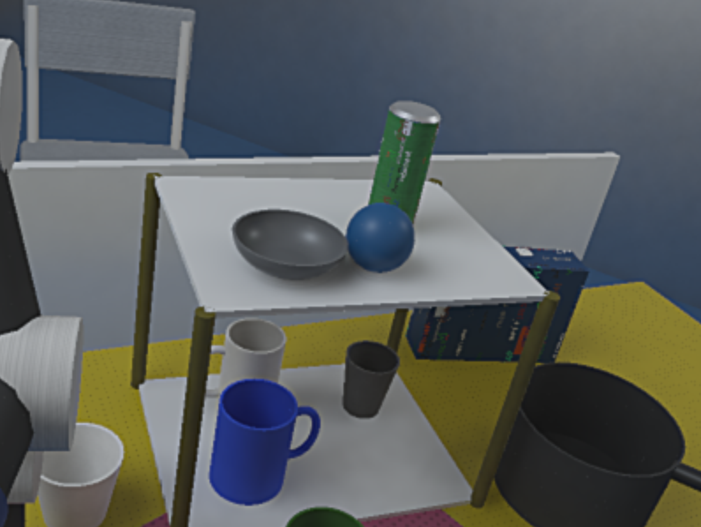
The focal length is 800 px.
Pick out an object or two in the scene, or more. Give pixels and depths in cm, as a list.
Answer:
- can (405, 155): 79.8 cm
- pot (617, 443): 104.0 cm

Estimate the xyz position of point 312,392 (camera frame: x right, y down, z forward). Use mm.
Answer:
(-50, 168, 1045)

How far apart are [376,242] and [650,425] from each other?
490 millimetres

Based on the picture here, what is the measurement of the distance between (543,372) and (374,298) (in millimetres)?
379

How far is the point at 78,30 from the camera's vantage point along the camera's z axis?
2032 mm

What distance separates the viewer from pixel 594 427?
1.055 m

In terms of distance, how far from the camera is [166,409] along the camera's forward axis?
0.963 meters

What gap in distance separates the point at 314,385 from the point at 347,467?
15.2 cm

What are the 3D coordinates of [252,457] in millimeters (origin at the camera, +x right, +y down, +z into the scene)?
(-101, 200, 824)

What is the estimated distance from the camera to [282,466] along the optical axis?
858 millimetres

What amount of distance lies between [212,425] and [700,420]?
27.97 inches

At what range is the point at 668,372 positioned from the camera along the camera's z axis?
126.9 cm

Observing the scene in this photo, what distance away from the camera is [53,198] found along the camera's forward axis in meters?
1.089

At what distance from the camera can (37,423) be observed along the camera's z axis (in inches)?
14.89

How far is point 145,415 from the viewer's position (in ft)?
3.126
